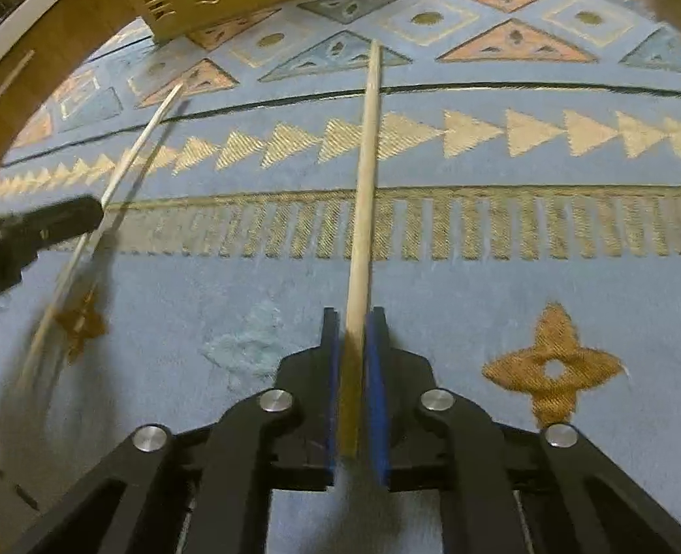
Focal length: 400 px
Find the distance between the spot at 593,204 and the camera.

The spot at 593,204 appears at a camera distance of 131mm.

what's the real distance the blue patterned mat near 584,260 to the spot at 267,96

The estimated distance from the spot at 267,96 to the blue patterned mat near 584,260 is 178mm.

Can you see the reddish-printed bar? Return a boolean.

False

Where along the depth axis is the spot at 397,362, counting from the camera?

The spot at 397,362 lies at roughly 96mm from the camera.

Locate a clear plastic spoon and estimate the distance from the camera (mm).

I can't see the clear plastic spoon here.

